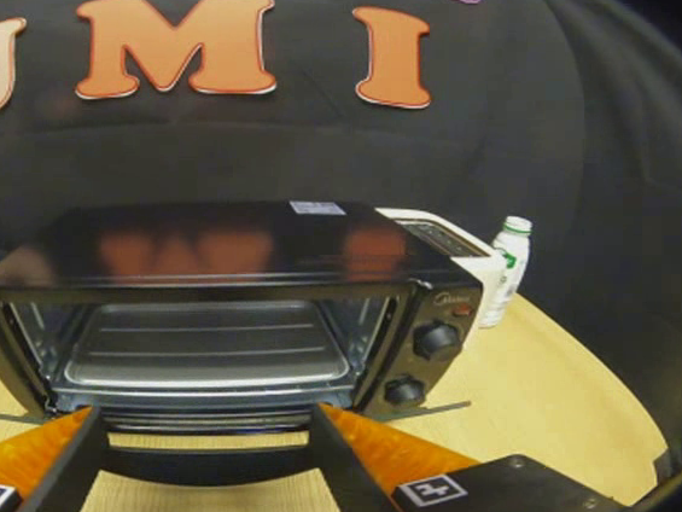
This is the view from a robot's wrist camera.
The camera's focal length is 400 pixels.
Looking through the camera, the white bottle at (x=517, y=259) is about 52.5 cm away.
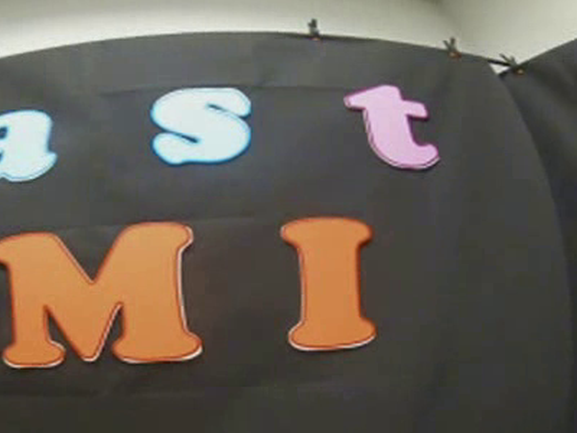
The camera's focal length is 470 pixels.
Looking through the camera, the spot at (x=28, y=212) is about 77.6 cm away.
